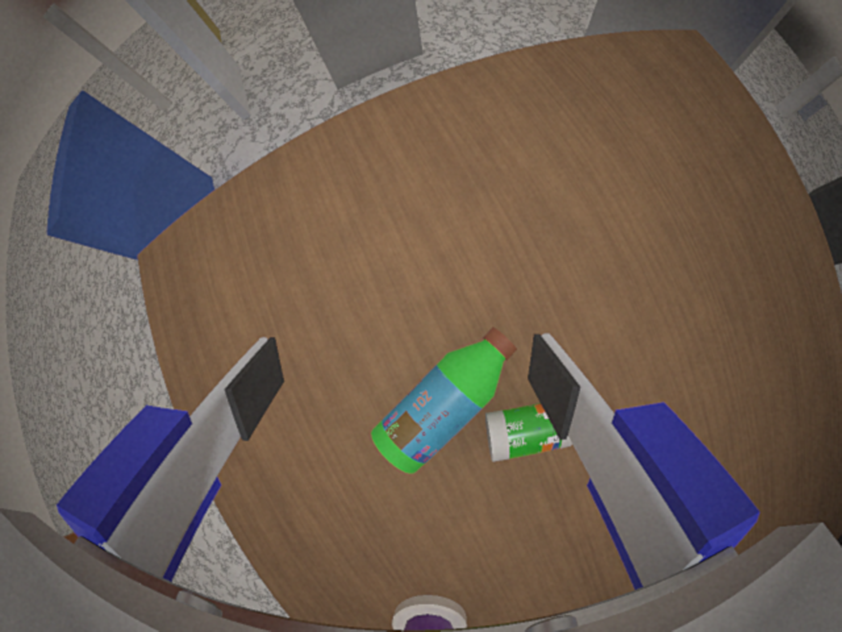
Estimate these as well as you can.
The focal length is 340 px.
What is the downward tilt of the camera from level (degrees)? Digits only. 83
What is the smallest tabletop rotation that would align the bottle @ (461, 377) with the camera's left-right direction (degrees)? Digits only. 46
